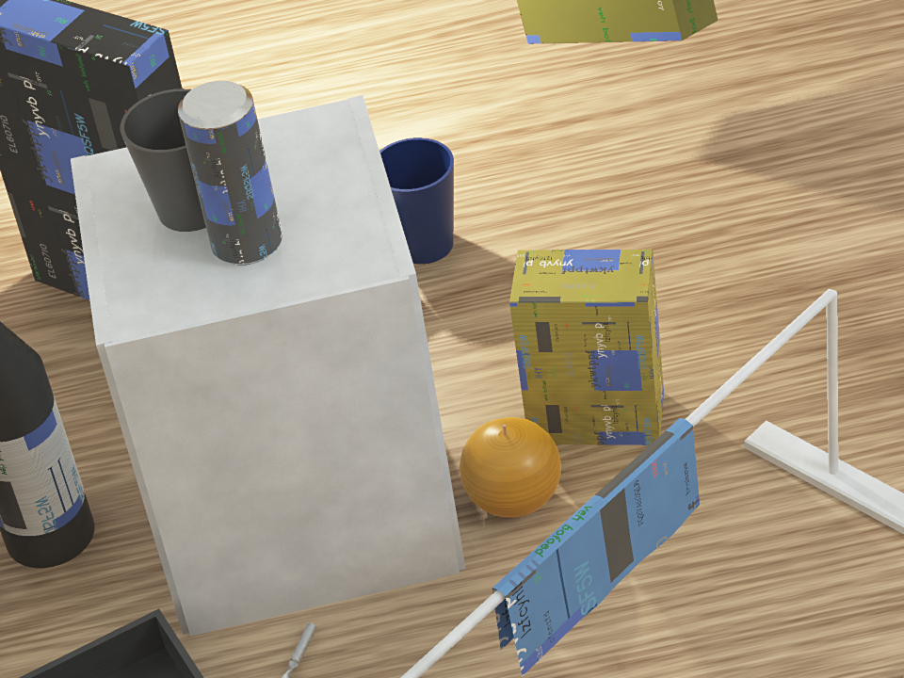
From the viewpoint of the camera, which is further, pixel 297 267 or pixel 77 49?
pixel 77 49

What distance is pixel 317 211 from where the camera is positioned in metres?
1.768

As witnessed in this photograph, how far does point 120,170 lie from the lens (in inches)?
72.11

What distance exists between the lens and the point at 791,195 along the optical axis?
2.210m

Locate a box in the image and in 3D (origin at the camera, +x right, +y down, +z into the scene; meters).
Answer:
[589, 345], at (0.111, 0.005, 1.925)

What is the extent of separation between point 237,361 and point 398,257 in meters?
0.138

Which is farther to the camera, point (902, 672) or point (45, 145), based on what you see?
point (45, 145)

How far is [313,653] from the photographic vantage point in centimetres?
187.5

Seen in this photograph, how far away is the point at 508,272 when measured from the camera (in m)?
2.177

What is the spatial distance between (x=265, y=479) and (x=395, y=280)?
0.679ft

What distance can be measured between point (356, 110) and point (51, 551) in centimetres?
45.0

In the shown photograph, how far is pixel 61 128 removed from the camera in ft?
6.751

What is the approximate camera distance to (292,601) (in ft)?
6.232

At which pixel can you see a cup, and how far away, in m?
(423, 195), 2.131 m

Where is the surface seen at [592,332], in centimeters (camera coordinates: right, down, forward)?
(11.3, -0.5, 191.5)

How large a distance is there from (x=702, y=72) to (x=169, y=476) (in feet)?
2.709

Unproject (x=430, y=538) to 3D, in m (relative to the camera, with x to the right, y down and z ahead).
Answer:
(-0.017, 0.158, 1.884)

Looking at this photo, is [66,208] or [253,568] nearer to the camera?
[253,568]

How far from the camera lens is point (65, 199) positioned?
2127mm
